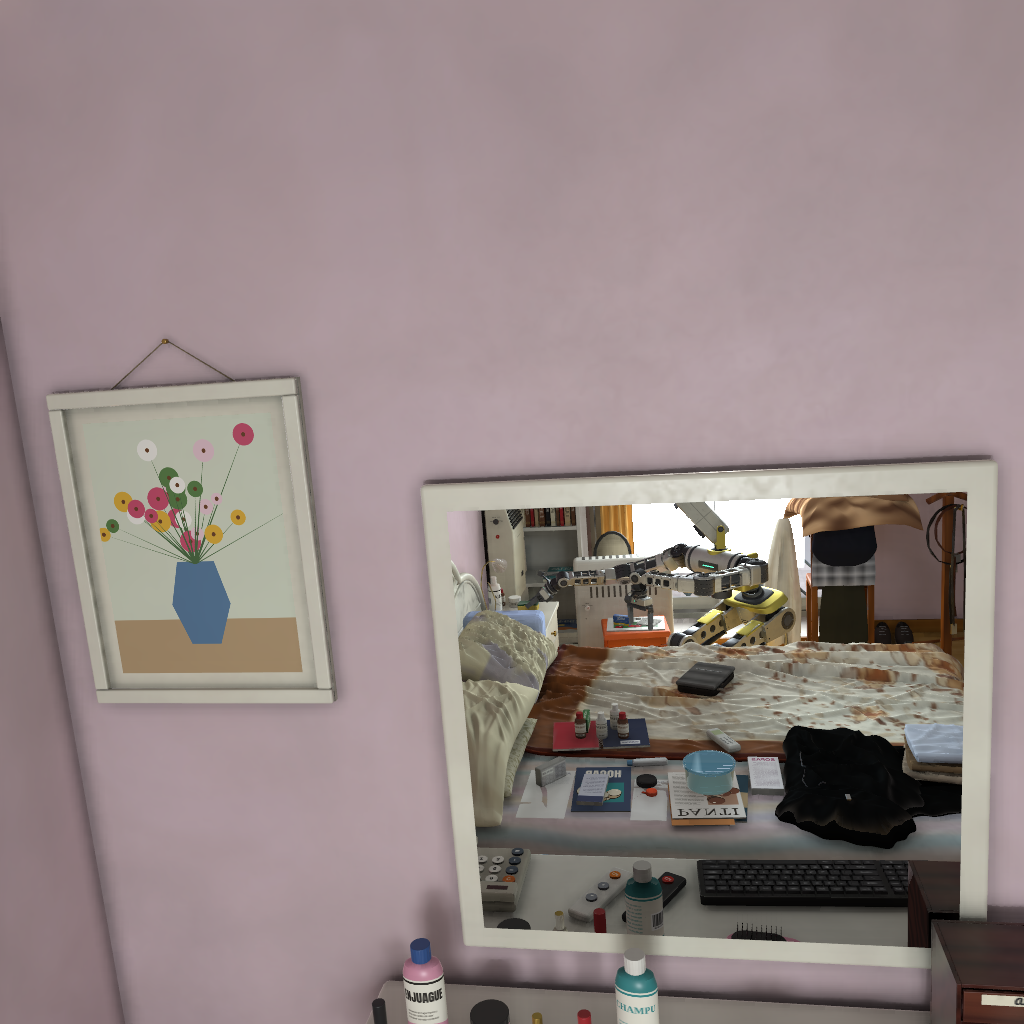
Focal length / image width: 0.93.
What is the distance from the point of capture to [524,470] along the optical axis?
142.9 cm

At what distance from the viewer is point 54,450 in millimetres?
1561

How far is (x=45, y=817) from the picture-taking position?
158.9cm

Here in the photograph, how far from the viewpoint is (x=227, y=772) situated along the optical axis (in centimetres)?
162.9

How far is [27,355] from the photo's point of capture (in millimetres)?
1534

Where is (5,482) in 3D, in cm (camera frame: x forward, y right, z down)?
(152.6, -80.3, -4.7)

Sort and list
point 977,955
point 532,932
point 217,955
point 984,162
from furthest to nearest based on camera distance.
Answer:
1. point 217,955
2. point 532,932
3. point 977,955
4. point 984,162

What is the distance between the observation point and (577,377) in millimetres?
1387

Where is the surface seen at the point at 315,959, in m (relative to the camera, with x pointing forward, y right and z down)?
(1.677, -0.342, 0.779)

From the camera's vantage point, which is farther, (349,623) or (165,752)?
(165,752)

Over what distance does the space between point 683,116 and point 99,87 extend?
85.5 cm

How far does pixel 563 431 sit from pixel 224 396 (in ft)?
1.70

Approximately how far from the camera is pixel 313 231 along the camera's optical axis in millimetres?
1411

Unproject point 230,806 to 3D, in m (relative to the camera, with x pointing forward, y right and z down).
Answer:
(1.643, -0.480, 0.502)

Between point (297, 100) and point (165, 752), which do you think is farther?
point (165, 752)

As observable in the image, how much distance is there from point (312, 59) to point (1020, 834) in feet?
4.97

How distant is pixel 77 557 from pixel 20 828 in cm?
43.7

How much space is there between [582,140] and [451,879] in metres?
1.17

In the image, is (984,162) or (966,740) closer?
(984,162)

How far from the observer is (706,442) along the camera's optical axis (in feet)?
4.50

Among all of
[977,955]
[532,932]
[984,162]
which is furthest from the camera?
[532,932]

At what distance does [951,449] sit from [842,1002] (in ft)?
2.90

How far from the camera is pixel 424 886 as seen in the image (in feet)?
5.27
